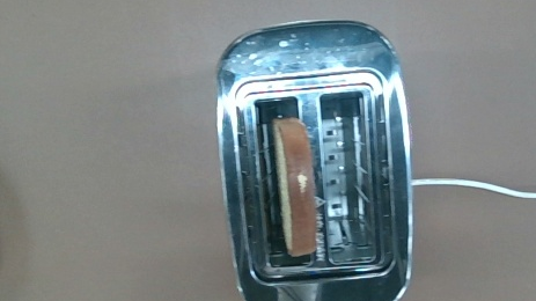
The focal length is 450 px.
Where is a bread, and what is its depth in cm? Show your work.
Position in the image: (294, 171)
Opposite edges: (289, 118), (303, 254)
Apparent span = sqrt((303 - 289)**2 + (254 - 118)**2) = 137 px
Real span ~ 10.1 cm
Depth = focal length * real span / apparent span = 450 * 10.1 / 137 = 33.2 cm
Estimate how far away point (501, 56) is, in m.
0.526
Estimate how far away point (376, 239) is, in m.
0.379
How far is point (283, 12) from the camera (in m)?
0.523
